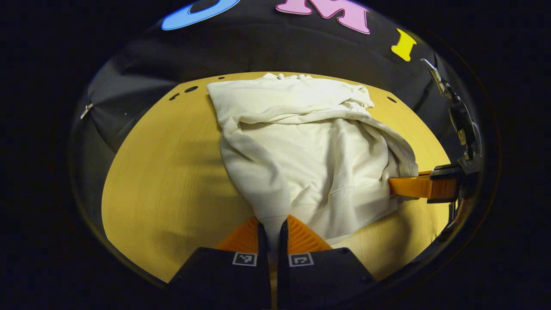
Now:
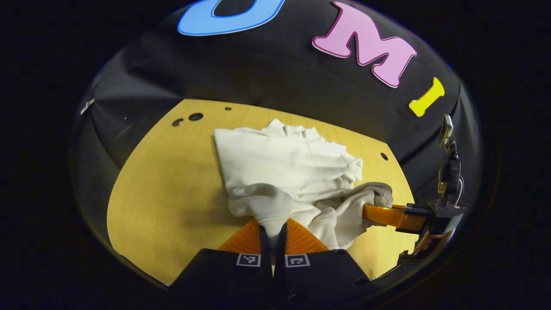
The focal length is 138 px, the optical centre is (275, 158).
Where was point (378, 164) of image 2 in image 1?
[387, 104]
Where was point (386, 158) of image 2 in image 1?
[395, 101]
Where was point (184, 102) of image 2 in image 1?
[179, 85]
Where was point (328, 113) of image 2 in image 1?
[319, 65]
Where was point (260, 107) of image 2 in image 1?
[253, 72]
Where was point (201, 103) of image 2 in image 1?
[195, 81]
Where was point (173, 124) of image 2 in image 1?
[169, 99]
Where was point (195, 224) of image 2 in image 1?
[181, 167]
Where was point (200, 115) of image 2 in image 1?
[195, 87]
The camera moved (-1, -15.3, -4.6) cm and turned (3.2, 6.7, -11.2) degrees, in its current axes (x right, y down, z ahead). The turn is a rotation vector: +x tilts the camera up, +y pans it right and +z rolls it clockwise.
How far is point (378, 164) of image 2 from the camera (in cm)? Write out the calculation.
In image 1: (387, 104)
Lens distortion: too large to triangulate
Depth by eye ~ 48.9 cm
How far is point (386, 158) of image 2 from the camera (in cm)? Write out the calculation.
In image 1: (395, 101)
Lens distortion: too large to triangulate
Depth by eye ~ 53.2 cm
